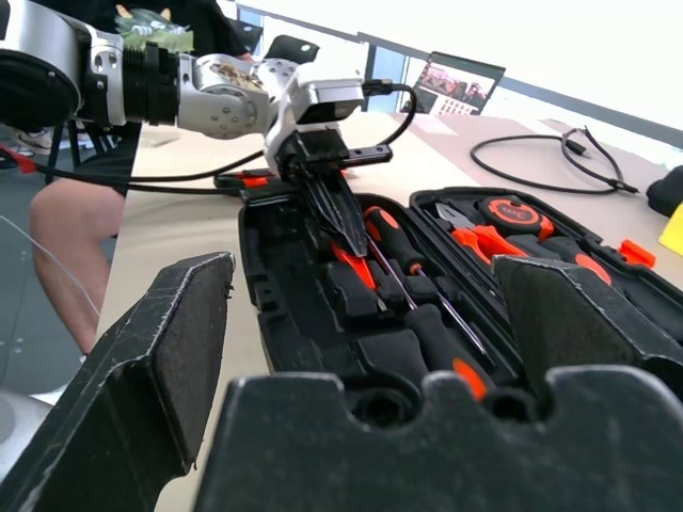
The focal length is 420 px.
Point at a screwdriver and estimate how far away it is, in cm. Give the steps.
Position in the image: (444, 354)
Edges: (409, 328), (436, 308)
Span in pixels = sqrt((436 - 409)**2 + (328 - 308)**2) = 34 px
True span ~ 2.0 cm
Depth = focal length * true span / span in pixels = 420 * 2.0 / 34 = 24.7 cm
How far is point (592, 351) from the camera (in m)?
0.066
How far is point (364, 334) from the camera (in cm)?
25.0
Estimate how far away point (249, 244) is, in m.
0.293
